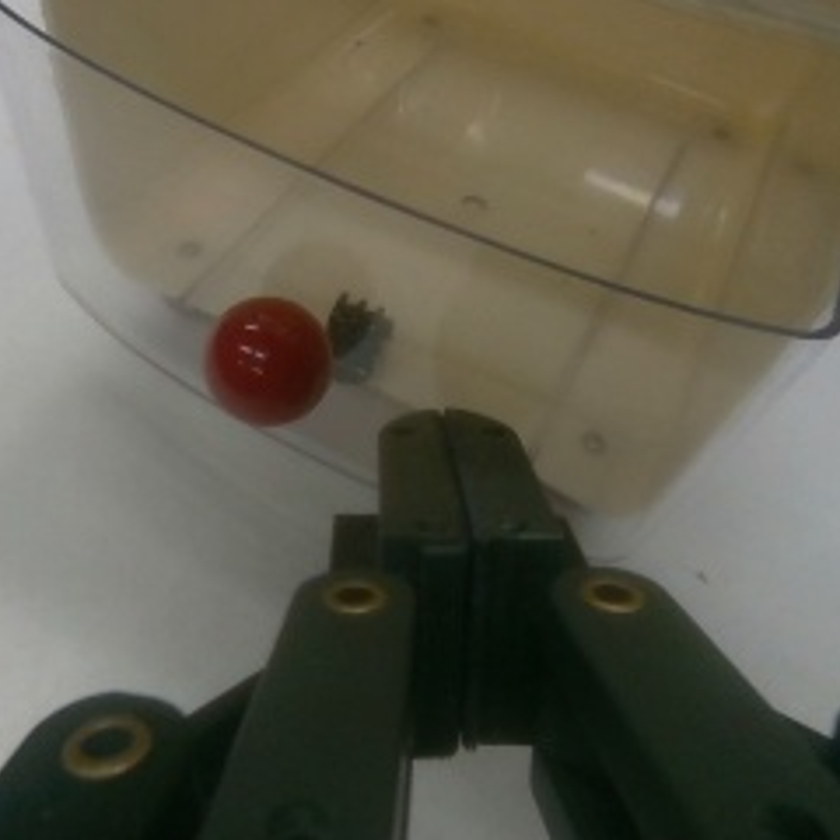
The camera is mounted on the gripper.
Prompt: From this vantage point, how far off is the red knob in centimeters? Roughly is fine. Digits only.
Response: 8

